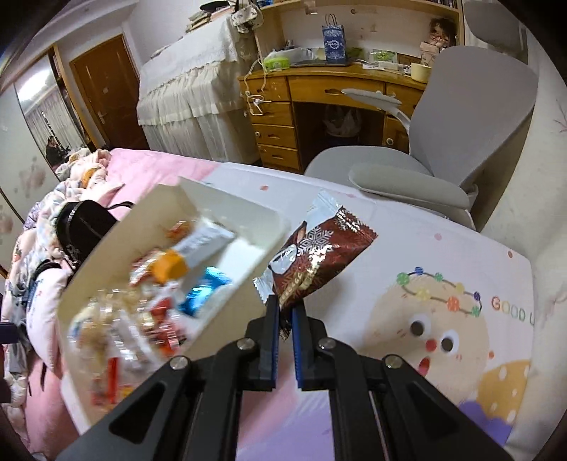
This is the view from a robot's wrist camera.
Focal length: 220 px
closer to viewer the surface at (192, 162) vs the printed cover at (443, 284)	printed cover at (443, 284)
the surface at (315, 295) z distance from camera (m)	0.243
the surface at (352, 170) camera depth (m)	0.326
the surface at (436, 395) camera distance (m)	0.046
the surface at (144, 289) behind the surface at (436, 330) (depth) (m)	0.065
